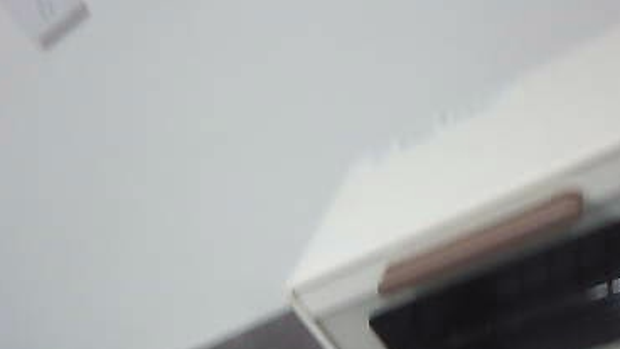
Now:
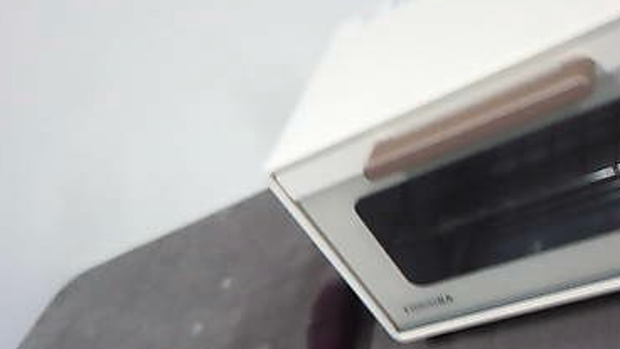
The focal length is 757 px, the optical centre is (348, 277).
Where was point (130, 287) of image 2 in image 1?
out of view
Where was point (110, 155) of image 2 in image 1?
[132, 280]
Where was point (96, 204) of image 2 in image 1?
[116, 327]
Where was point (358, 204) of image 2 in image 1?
[372, 320]
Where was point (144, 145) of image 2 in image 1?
[165, 270]
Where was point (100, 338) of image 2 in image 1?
out of view
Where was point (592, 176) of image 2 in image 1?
[589, 292]
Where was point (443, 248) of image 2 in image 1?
out of view
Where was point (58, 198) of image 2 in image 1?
[79, 321]
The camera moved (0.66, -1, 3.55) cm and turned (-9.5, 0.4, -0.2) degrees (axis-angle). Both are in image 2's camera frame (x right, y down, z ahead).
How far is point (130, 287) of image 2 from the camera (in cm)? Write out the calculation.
Same point in image 1: out of view, so can't triangulate
Depth ≈ 102.6 cm
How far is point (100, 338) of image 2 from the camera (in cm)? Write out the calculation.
Same point in image 1: out of view, so can't triangulate
Depth ≈ 96.4 cm
